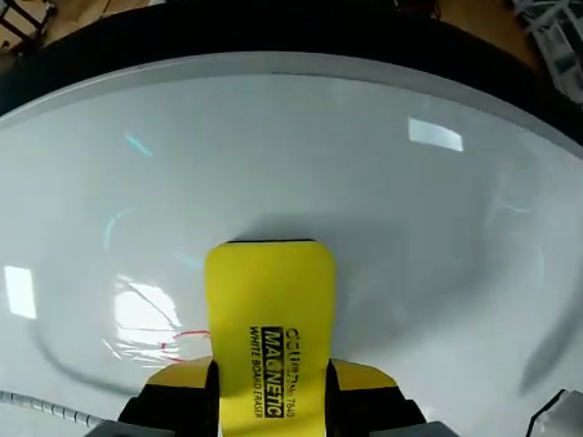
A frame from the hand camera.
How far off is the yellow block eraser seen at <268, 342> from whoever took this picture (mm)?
The yellow block eraser seen at <268, 342> is at a depth of 87 millimetres.
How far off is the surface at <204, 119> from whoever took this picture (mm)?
The surface at <204, 119> is at a depth of 126 millimetres.
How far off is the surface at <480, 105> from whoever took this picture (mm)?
The surface at <480, 105> is at a depth of 135 millimetres.
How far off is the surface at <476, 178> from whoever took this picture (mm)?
The surface at <476, 178> is at a depth of 132 millimetres.
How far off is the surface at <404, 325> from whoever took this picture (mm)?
The surface at <404, 325> is at a depth of 127 millimetres.
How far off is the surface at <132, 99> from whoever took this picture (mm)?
The surface at <132, 99> is at a depth of 124 millimetres.
